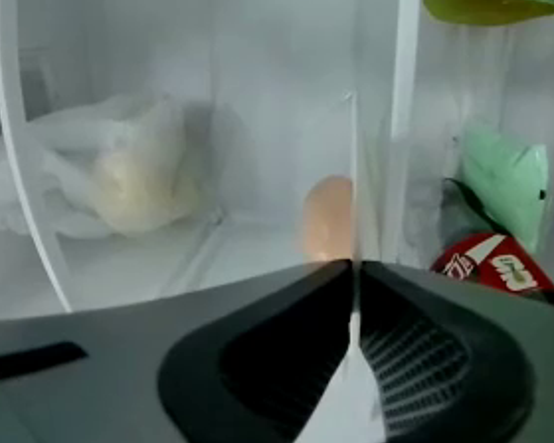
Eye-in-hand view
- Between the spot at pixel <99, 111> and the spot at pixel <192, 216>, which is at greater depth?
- The spot at pixel <192, 216> lies farther out.
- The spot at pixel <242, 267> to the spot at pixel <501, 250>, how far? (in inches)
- About 12in, straight-line.
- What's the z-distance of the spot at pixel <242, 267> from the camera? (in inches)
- The camera is 16in from the spot at pixel <242, 267>.
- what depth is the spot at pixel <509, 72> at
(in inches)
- That's 10in.
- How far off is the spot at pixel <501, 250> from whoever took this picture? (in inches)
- Approximately 8in.
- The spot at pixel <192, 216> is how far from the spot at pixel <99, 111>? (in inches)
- Estimated: 7in.
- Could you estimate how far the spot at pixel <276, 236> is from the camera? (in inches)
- Around 18in.
